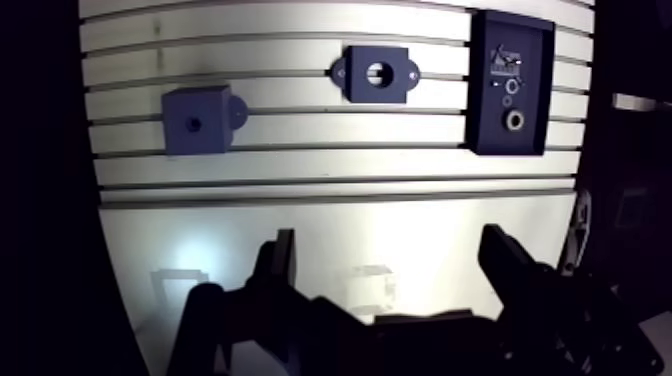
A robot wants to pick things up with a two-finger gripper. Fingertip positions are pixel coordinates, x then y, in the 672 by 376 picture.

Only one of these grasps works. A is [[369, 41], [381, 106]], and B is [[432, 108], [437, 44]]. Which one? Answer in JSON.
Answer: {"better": "A", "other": "misses"}

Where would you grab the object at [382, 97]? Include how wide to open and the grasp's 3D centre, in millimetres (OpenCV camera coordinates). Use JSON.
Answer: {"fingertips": [[375, 107], [377, 40]], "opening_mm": 90, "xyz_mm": [72, -155, 485]}

